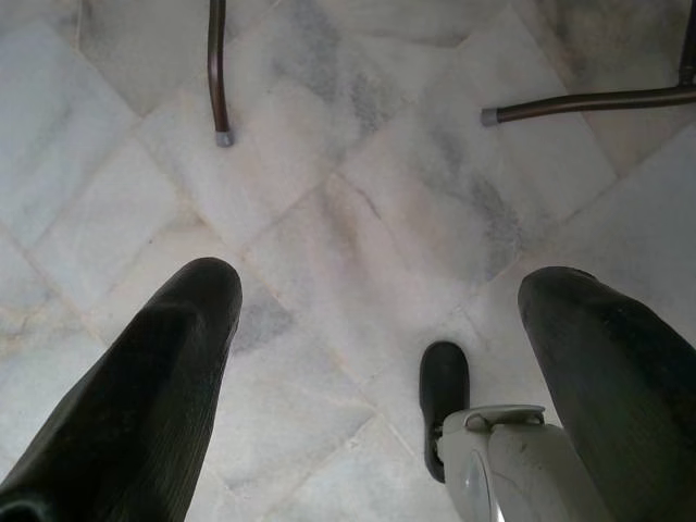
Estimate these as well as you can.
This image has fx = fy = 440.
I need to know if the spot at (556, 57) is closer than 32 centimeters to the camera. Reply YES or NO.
NO
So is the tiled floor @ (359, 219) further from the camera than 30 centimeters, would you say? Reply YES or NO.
YES
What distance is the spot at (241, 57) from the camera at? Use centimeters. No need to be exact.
69 centimeters
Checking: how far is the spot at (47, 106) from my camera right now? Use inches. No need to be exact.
28 inches
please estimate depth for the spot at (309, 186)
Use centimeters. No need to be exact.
67 centimeters
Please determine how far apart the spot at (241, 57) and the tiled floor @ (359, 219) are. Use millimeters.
318 millimeters
